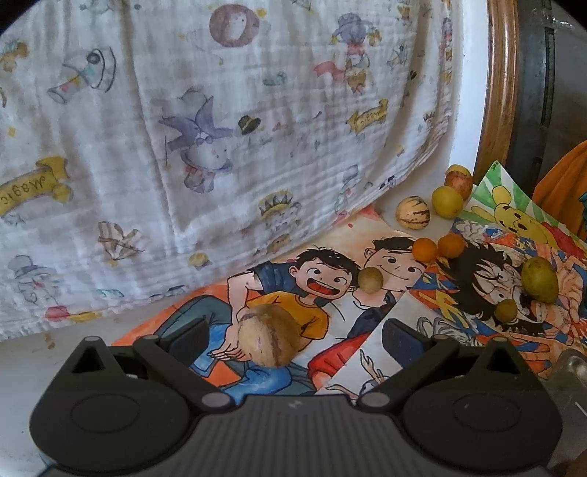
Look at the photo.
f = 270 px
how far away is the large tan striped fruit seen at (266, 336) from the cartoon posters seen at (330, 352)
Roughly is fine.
~6 centimeters
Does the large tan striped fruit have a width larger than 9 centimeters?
nope
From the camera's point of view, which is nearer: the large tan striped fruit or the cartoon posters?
the large tan striped fruit
